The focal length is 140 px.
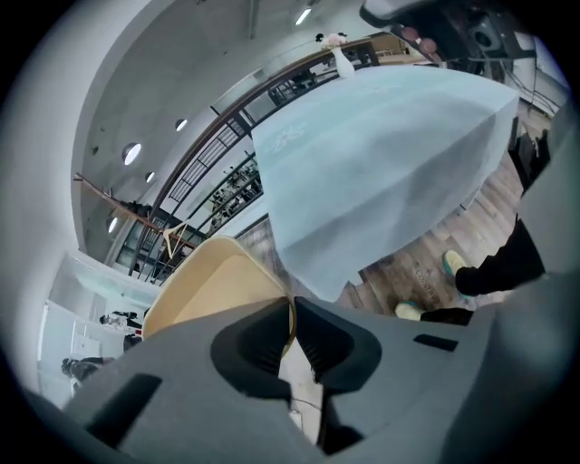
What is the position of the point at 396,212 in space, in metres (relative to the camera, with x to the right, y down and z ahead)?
(0.163, -0.026, 0.176)

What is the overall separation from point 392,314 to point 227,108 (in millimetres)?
1667

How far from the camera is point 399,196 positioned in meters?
0.149

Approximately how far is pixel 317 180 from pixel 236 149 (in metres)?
6.190

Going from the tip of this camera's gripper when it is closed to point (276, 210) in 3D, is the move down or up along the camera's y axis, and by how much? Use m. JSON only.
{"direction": "up", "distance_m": 0.085}

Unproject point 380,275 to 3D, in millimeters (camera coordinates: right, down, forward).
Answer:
(520, 259, 678)

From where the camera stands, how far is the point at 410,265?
1.977 ft

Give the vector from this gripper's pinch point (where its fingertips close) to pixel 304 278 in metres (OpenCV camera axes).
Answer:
(0.017, 0.029, 0.111)

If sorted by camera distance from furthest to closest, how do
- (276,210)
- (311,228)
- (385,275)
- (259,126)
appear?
(259,126), (385,275), (276,210), (311,228)

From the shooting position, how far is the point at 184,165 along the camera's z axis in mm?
929

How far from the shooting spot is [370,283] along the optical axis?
689 millimetres

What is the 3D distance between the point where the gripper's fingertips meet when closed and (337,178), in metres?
0.163

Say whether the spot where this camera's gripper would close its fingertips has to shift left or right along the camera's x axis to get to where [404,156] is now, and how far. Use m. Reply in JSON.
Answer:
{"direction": "right", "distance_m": 0.151}

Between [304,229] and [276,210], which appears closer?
[304,229]

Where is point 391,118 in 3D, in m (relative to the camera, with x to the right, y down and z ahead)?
(0.203, -0.221, 0.185)

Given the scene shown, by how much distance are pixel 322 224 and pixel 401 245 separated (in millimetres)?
314

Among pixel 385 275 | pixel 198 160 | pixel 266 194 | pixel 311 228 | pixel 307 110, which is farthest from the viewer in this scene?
pixel 198 160

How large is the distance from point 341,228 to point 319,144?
0.657ft

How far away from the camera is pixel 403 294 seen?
56.1 cm

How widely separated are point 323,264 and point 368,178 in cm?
14.5

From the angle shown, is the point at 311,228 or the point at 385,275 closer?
the point at 311,228

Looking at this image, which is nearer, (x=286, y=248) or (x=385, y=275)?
(x=286, y=248)

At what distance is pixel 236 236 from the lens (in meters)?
1.568

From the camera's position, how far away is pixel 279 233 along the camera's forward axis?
0.197 meters

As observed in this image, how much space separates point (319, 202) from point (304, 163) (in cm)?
11.3

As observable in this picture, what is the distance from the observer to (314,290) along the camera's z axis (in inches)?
10.57

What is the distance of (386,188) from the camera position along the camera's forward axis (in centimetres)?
14.1
